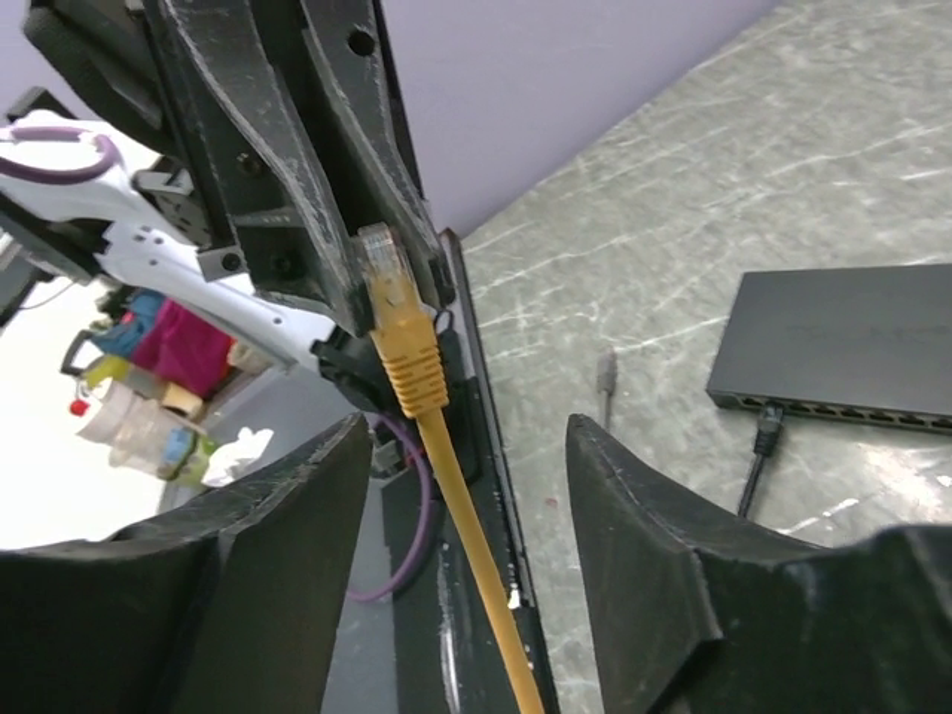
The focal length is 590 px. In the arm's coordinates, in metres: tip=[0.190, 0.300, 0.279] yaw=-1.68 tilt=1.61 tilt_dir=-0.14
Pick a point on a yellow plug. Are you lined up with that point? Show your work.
Yellow plug: pixel (405, 333)
Where the gripper would land if it went straight down: (466, 426)
Offset right in the picture ≈ 0.003 m
Offset up in the picture ≈ 0.008 m
Picture right, in the arm's axes = (cos(yaw), sin(yaw)) = (cos(-1.68), sin(-1.68)) = (-0.109, -0.994)
Picture up, in the arm's axes = (-sin(yaw), cos(yaw)) = (0.994, -0.109)
Move = offset right × picture right + offset up × picture up = 0.003 × (-0.109, -0.994) + 0.008 × (0.994, -0.109) = (0.008, -0.004) m
New position = tip + move = (0.190, 0.300) + (0.008, -0.004) = (0.198, 0.296) m
Length of the move = √(0.008² + (-0.004)²) = 0.009 m
Lined up (within 0.02 m)? 0.009 < 0.02, so yes
